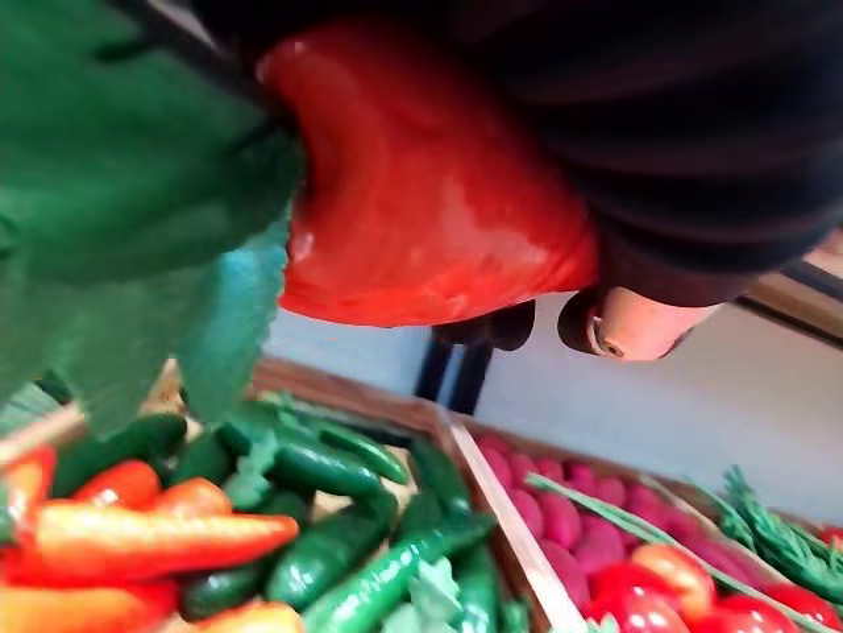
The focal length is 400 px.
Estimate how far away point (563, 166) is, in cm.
7.3
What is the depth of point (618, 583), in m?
0.282
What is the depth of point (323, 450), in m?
0.282
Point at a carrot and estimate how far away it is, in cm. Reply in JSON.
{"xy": [422, 197], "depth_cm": 7.3}
